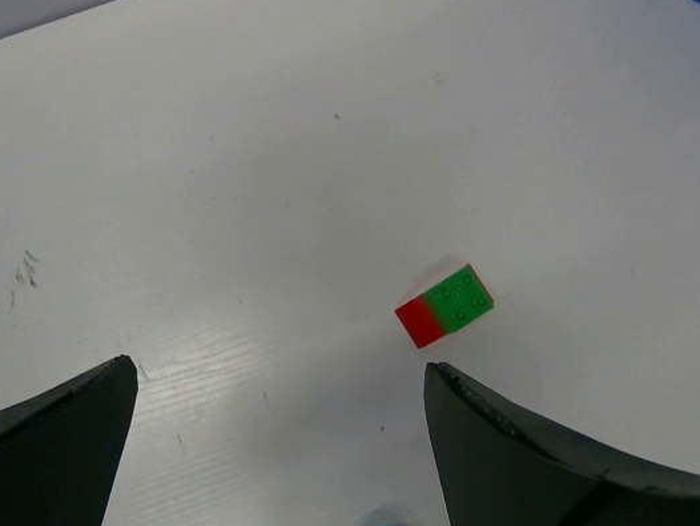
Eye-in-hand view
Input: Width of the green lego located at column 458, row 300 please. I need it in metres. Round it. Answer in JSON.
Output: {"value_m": 0.04}
